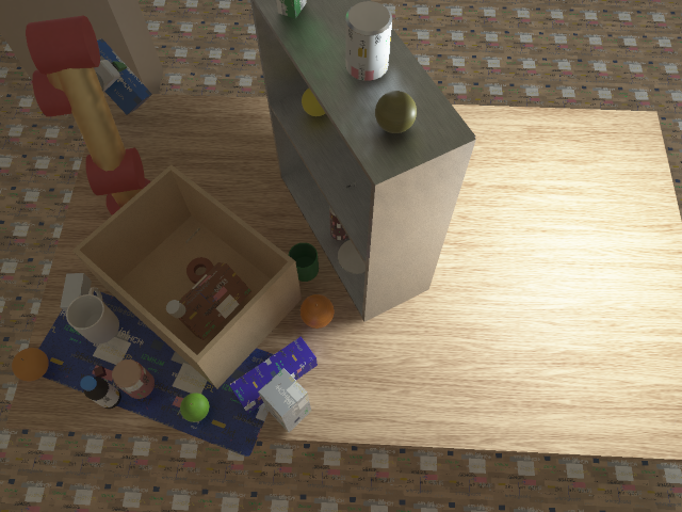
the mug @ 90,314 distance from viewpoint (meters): 1.51
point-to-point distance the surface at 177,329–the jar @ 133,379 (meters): 0.20
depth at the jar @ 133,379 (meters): 1.34
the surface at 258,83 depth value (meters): 2.76
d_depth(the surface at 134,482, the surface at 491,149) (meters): 0.27
